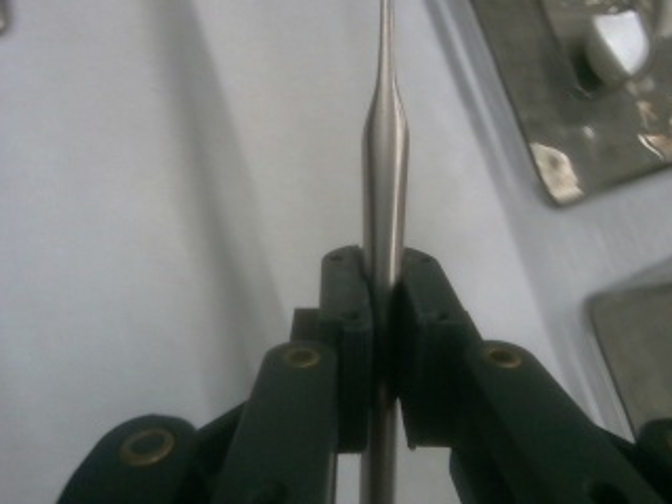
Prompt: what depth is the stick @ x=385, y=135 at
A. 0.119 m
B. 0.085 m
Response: B

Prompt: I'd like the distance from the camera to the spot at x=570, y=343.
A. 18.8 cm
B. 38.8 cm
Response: A

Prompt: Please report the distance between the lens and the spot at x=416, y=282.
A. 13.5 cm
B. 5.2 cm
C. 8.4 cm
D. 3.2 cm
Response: C

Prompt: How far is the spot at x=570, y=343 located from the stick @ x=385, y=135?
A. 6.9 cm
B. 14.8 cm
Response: B

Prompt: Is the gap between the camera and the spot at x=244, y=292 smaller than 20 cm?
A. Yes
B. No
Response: A

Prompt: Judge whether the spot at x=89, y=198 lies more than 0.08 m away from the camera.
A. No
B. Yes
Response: B

